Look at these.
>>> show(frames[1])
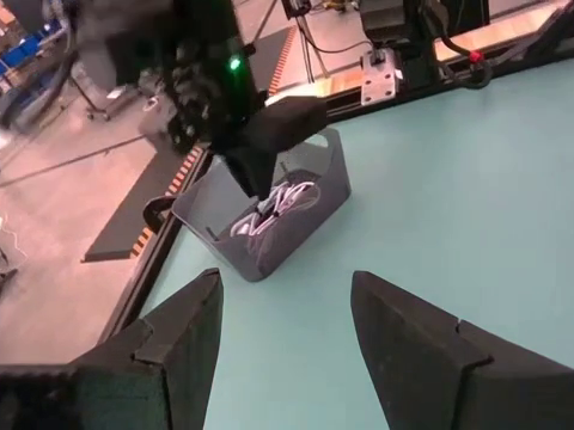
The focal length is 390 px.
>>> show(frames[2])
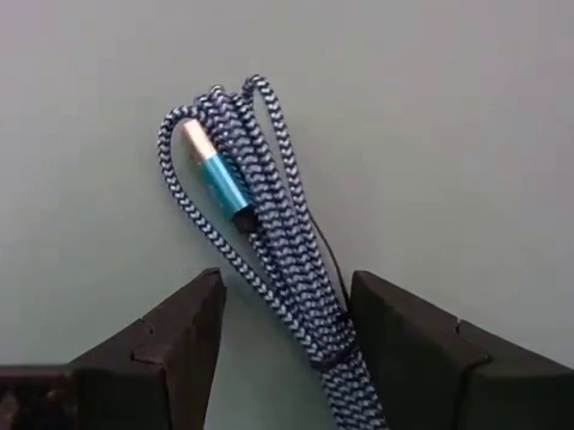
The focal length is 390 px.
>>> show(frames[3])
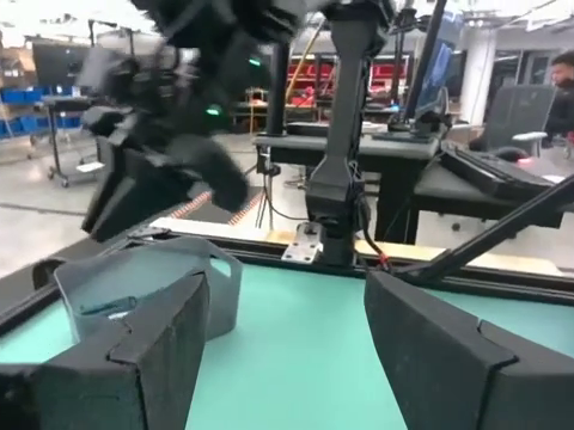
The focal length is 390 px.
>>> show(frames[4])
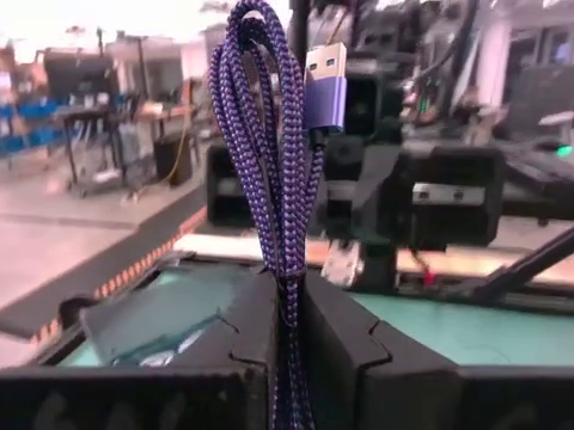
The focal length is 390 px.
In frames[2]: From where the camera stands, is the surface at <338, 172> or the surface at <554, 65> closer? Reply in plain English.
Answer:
The closer one is the surface at <338, 172>.
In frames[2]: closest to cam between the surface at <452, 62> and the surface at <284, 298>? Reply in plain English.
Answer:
Closer: the surface at <284, 298>
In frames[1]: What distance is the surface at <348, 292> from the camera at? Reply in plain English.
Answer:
Roughly 38.2cm.
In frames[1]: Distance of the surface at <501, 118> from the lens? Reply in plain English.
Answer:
I'd say 47.3cm.
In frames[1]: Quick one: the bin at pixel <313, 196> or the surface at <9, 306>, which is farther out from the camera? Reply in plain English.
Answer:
It would be the surface at <9, 306>.
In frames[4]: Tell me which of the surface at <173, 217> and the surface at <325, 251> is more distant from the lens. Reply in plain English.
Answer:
The surface at <173, 217> is farther.
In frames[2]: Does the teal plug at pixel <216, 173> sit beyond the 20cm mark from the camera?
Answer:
No.
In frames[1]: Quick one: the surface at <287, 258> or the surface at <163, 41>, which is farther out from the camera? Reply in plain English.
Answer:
Farther: the surface at <287, 258>
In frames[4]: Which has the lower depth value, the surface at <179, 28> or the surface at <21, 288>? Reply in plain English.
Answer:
Going with the surface at <21, 288>.
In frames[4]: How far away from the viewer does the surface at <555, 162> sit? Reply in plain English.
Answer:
The camera is 92.8cm from the surface at <555, 162>.
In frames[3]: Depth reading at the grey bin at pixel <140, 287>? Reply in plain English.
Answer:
About 52.4cm from the camera.
